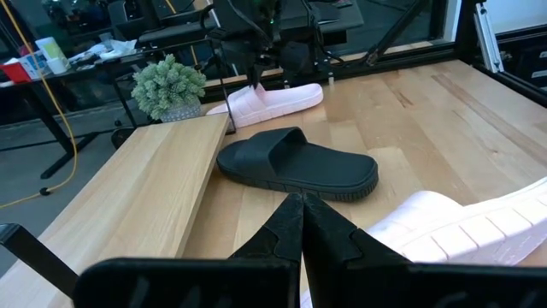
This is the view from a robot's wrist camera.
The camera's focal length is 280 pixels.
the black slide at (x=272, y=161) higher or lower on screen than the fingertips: higher
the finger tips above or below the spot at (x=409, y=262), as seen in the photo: above
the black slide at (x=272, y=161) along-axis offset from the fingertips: 0.248m
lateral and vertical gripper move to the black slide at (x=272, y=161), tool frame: 0.016m left; 0.075m down
